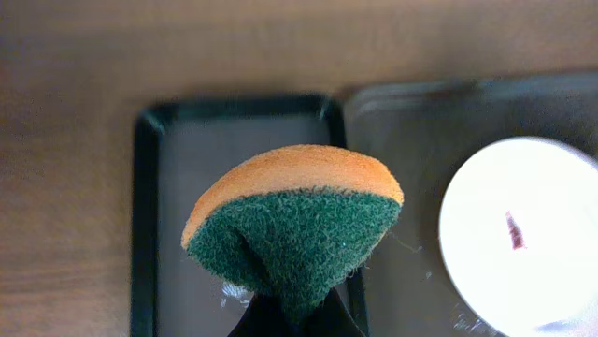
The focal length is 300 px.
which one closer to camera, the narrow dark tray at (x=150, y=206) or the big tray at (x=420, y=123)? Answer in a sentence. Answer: I'd say the narrow dark tray.
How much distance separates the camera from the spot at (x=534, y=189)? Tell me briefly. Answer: 12 in.
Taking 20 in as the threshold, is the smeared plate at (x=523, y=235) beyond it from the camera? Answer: no
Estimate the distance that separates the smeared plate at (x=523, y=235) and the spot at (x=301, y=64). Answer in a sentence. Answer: They're about 11 in apart.
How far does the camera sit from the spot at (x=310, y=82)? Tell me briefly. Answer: About 13 in.
